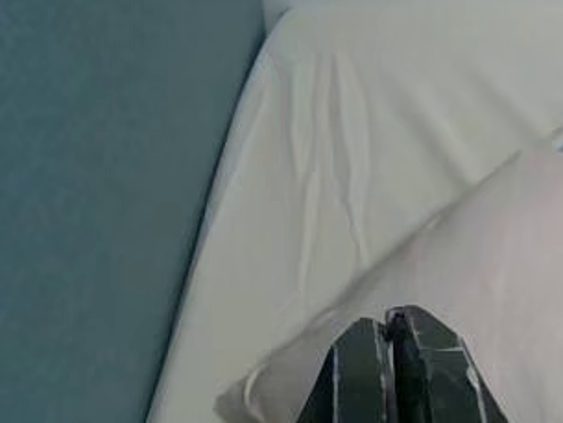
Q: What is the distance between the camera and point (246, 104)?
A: 0.788 m.
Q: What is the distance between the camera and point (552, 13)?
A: 0.834 m.
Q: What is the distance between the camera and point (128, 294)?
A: 0.475 m.
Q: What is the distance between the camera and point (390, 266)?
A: 0.482 m.
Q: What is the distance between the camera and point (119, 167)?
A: 0.445 m.
